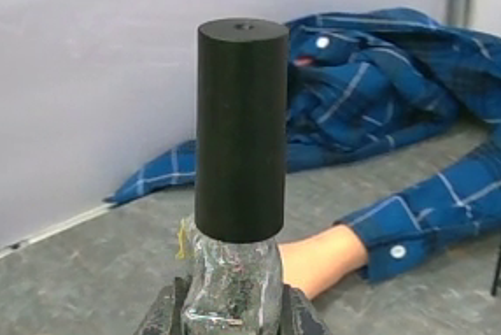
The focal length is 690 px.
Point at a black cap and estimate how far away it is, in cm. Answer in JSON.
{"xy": [242, 53], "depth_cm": 10.3}
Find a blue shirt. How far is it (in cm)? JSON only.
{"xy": [382, 79], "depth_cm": 74.4}
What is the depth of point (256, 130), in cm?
10.8
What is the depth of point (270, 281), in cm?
12.0
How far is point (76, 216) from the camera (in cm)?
83.2
